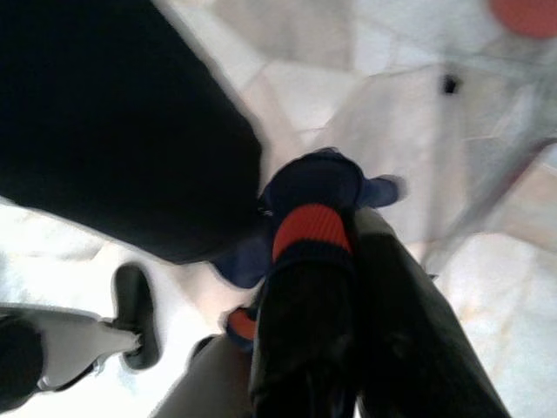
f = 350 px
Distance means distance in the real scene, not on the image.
what is distance between point [407, 256] and point [6, 361]
Answer:
40.0 centimetres
From the camera's point of view, is point [407, 256] or point [289, 28] farther away?
Answer:
point [289, 28]
Which is farther from the spot the photo was taken from, point [8, 316] or point [459, 270]?
Answer:
point [459, 270]
Give me the depth of point [280, 49].
Answer:
64.9 centimetres
Which one is closer up, point [107, 295] or point [6, 361]?
Answer:
point [6, 361]
Estimate the true distance between point [8, 316] and point [107, 295].
Answer:
33.5 centimetres
